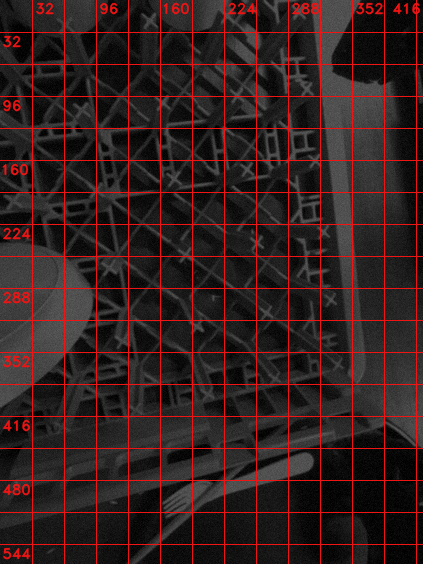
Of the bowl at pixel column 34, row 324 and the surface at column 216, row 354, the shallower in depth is the bowl at pixel column 34, row 324.
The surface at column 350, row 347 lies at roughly 381 millimetres from the camera.
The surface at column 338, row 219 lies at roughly 356 millimetres from the camera.
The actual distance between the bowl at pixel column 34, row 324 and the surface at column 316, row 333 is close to 281 millimetres.
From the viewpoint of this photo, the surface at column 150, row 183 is 340 millimetres away.
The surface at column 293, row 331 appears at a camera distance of 380 millimetres.
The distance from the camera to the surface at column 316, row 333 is 394 millimetres.
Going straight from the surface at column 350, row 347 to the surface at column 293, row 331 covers 59 millimetres.
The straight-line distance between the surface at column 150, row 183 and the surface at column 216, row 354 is 177 millimetres.
